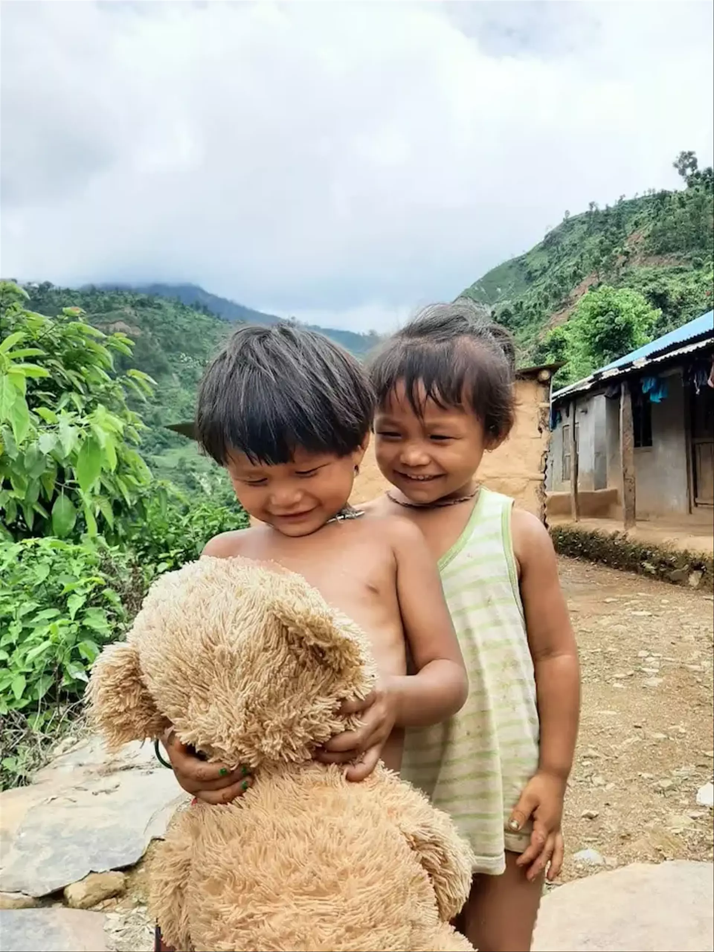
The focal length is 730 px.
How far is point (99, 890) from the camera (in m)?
1.65
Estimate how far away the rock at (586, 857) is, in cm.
227.5
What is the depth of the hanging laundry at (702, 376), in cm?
479.7
